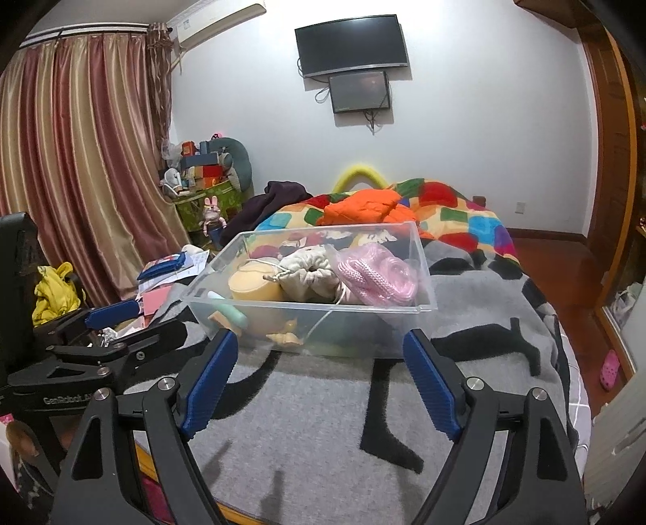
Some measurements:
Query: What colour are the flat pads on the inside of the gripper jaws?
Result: Blue
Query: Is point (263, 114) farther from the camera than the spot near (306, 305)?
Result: yes
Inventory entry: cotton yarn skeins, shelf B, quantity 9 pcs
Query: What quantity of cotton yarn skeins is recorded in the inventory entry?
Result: 9 pcs
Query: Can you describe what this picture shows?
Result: A robot gripper with two open jaws reaches towards a clear plastic tub of soft items on a bed, in a room with striped curtains and a wall-mounted TV.
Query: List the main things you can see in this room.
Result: Gripper jaws, clear plastic tub, bed, grey patterned blanket, colourful bedding, striped curtains, wall-mounted TV, air conditioner, pink shoe
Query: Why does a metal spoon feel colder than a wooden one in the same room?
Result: Metal conducts heat away from your hand faster than wood does.
